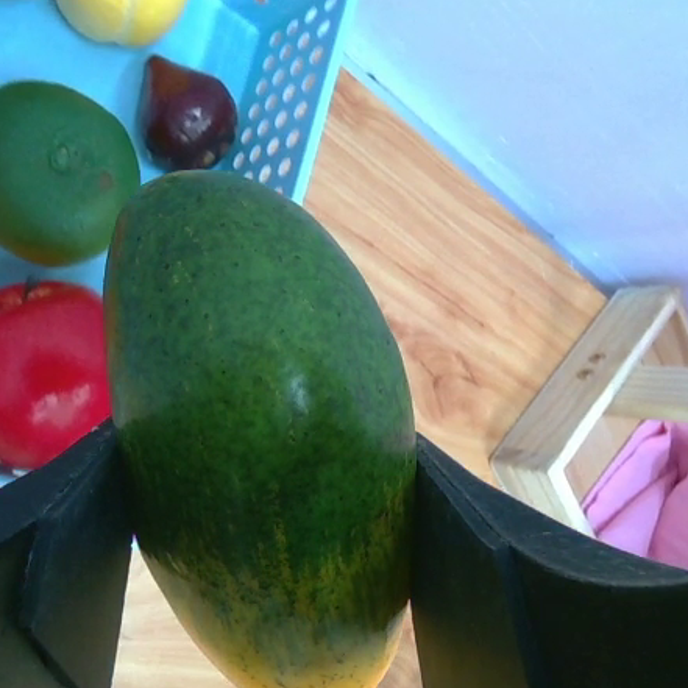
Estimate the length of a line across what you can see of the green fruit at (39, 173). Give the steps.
Real span ~ 7.1 cm
Endpoints: (2, 246), (80, 94)
Span in the image = sqrt((80 - 2)**2 + (246 - 94)**2) = 171 px
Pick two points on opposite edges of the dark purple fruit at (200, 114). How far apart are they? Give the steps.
Real span ~ 4.3 cm
Endpoints: (145, 113), (236, 116)
Span in the image = sqrt((236 - 145)**2 + (116 - 113)**2) = 91 px
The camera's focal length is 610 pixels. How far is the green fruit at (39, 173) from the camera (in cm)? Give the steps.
Distance = focal length * real span / span in the image = 610 * 7.1 / 171 = 25.3 cm
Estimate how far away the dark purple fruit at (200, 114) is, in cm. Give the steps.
Distance = focal length * real span / span in the image = 610 * 4.3 / 91 = 28.8 cm
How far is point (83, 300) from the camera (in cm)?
24.6
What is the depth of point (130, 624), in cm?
32.3
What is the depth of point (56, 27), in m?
0.29
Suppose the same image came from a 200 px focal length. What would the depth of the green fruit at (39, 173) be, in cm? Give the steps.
Distance = focal length * real span / span in the image = 200 * 7.1 / 171 = 8.3 cm
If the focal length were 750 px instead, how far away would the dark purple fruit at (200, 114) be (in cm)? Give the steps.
Distance = focal length * real span / span in the image = 750 * 4.3 / 91 = 35.4 cm
